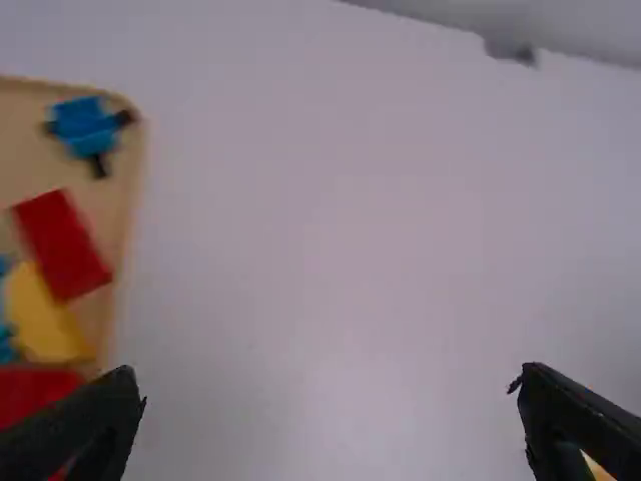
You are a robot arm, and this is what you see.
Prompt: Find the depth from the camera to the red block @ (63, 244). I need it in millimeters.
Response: The red block @ (63, 244) appears at a camera distance of 240 millimeters.

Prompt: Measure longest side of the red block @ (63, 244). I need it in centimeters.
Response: The object referred to as the red block @ (63, 244) is roughly 6.7 centimeters long.

